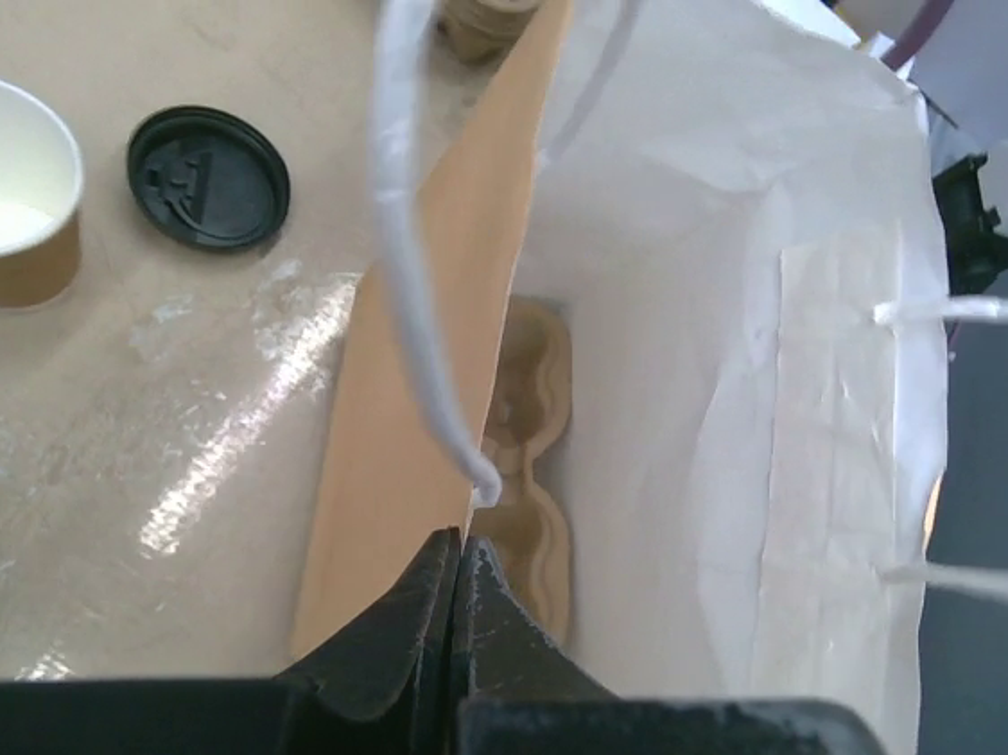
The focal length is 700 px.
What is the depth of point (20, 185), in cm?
36.1
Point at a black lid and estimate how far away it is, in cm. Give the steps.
Location: (207, 174)
Endpoints: (130, 177), (287, 177)
Span in pixels = 287 - 130 = 157 px
True span ~ 8.9 cm
Depth = focal length * true span / span in pixels = 700 * 8.9 / 157 = 39.7 cm
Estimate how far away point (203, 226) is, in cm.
41.3
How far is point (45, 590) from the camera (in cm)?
34.7
